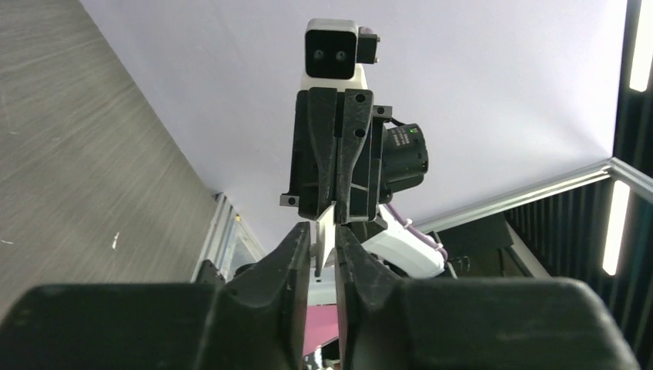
range to the spot at pixel (547, 118) (cm): 74.7
the spot at pixel (249, 275) distance from viewpoint (cm): 8.4
shallower of the spot at pixel (597, 237) and the spot at pixel (578, 92): spot at pixel (578, 92)
front-most of the spot at pixel (91, 206), the spot at pixel (587, 211): spot at pixel (91, 206)
camera range to the spot at pixel (40, 155) (cm): 38.2
